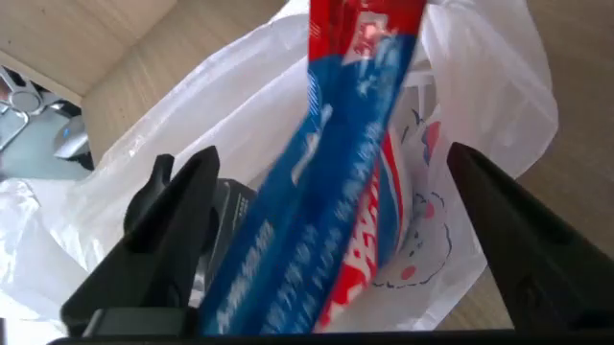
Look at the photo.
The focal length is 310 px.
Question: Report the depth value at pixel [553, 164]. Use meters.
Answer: 0.202 meters.

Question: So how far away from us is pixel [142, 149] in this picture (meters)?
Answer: 0.263 meters.

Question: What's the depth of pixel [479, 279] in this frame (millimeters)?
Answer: 193 millimeters.

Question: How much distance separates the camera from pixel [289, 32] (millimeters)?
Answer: 215 millimeters.

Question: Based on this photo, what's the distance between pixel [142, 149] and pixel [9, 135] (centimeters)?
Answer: 299.2 centimeters.

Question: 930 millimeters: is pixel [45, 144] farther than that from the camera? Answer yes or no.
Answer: Yes.

